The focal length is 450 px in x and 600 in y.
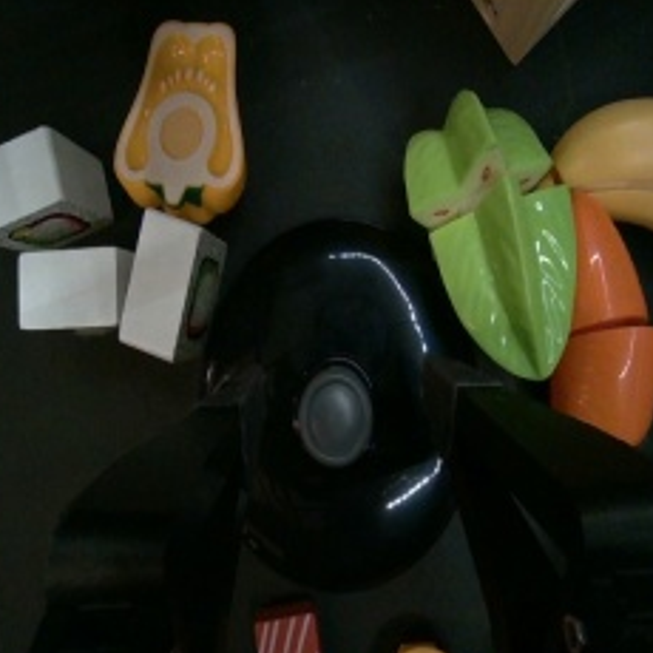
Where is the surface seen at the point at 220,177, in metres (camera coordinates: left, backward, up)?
(0.043, -0.180, 0.045)

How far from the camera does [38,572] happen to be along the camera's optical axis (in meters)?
0.214

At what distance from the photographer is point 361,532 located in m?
0.185

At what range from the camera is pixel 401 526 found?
0.605 ft

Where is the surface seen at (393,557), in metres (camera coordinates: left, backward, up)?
(-0.028, -0.186, -0.072)

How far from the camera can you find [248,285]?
0.194 meters

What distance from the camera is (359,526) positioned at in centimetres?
18.4

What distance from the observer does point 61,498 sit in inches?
8.43

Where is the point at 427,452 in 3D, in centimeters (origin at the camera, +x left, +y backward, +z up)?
(-4.1, -18.4, -3.9)

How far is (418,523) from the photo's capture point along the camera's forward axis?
0.185m

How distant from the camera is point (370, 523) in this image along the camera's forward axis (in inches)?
7.25

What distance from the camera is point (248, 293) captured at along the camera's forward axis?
19.4 centimetres
